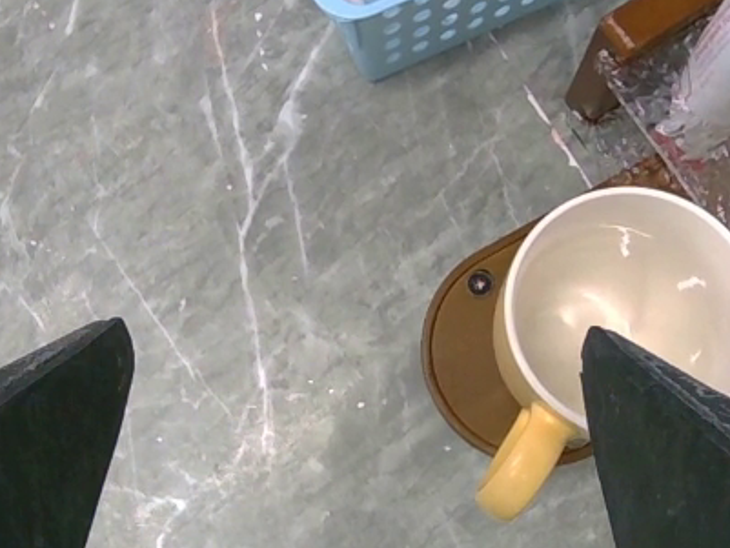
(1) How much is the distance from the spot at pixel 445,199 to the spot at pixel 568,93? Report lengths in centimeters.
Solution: 7.7 cm.
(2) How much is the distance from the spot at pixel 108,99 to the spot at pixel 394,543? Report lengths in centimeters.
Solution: 26.4 cm.
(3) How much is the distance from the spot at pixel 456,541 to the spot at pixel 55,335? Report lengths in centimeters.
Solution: 21.3 cm.
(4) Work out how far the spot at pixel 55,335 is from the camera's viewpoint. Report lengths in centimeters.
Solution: 38.5 cm.
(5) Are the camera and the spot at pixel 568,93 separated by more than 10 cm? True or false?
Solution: True.
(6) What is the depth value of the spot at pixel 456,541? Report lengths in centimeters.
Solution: 35.5 cm.
